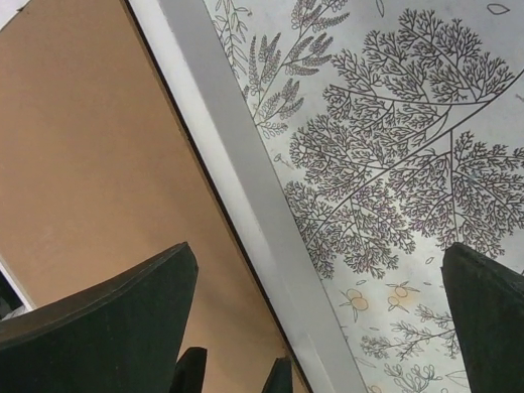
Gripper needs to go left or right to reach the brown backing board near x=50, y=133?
Left
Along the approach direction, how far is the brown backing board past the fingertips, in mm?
134mm
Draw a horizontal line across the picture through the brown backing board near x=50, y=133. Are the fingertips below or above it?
Below
